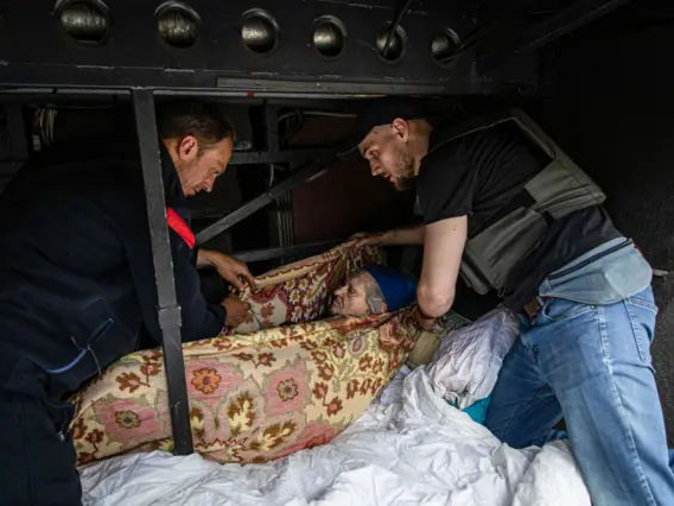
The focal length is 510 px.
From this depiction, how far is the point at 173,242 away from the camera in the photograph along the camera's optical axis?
1.45m

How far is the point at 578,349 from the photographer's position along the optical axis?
151 centimetres

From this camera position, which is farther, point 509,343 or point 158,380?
point 509,343

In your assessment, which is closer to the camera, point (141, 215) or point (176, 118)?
point (141, 215)

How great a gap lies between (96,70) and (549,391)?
1.71 meters

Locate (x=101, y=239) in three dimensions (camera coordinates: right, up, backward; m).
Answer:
(-0.60, 0.04, -1.33)

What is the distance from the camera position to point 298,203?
2.54 meters

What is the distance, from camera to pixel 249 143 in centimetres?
232

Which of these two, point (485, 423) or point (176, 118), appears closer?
point (176, 118)

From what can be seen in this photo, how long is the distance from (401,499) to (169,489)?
658mm

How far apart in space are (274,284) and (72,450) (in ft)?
3.76

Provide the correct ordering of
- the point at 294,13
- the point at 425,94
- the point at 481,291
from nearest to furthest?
1. the point at 294,13
2. the point at 425,94
3. the point at 481,291

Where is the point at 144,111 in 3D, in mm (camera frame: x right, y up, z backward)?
(-444, 327, -1193)

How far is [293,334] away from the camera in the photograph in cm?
185

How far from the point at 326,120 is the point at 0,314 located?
5.45 ft

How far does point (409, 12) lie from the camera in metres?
1.41

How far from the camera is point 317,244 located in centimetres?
255

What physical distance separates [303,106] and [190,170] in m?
0.87

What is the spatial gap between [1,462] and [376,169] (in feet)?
4.53

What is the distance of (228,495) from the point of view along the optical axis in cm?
144

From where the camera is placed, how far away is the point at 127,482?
145cm

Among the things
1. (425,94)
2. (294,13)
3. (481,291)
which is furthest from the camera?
(481,291)

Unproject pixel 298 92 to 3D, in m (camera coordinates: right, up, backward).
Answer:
(-0.10, 0.42, -1.34)
